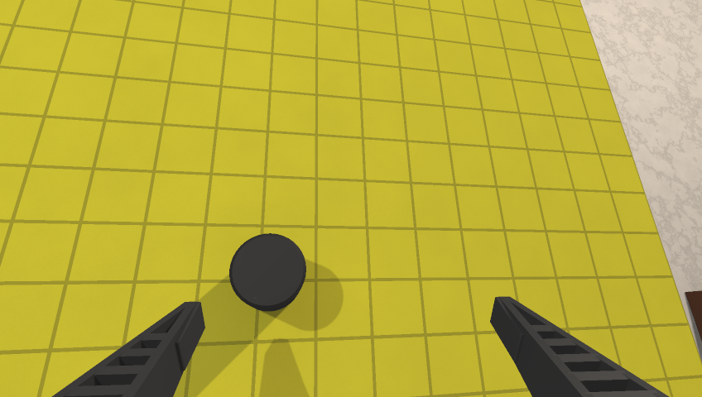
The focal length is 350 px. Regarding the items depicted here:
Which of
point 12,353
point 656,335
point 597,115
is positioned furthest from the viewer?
point 597,115

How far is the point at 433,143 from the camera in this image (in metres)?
0.225

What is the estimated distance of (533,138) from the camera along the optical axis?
9.55 inches

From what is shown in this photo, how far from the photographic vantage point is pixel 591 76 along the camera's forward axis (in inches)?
10.83

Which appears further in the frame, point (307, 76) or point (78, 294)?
point (307, 76)

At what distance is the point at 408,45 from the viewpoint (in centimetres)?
25.0

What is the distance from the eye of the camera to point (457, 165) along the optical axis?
223 millimetres

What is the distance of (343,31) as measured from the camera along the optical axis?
0.798ft

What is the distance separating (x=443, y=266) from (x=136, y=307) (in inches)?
6.24

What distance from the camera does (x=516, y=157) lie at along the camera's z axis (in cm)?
23.4

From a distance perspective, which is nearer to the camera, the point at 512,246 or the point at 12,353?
the point at 12,353

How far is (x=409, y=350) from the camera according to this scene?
0.179 m

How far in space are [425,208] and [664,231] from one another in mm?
1456

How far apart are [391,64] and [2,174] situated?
22.8 cm

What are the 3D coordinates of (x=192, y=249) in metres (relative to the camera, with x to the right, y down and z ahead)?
(-0.081, 0.026, 0.176)

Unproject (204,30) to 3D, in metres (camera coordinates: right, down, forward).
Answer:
(-0.094, -0.108, 0.222)

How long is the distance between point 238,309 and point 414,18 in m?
0.234
